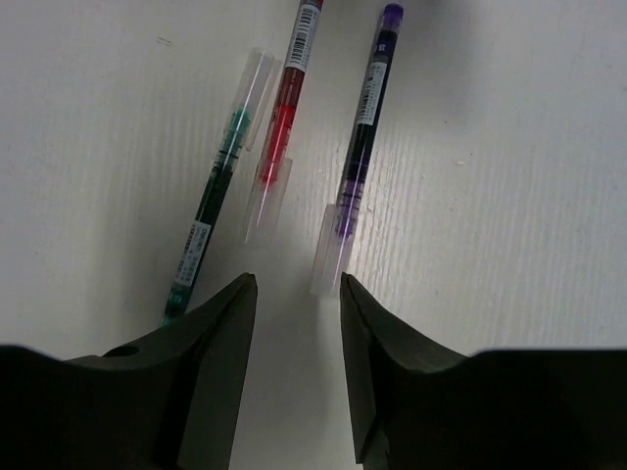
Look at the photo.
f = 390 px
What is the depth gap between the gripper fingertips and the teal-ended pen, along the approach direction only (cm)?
Roughly 9.0 cm.
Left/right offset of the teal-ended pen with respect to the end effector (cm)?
2.2 cm left to line up with the teal-ended pen.
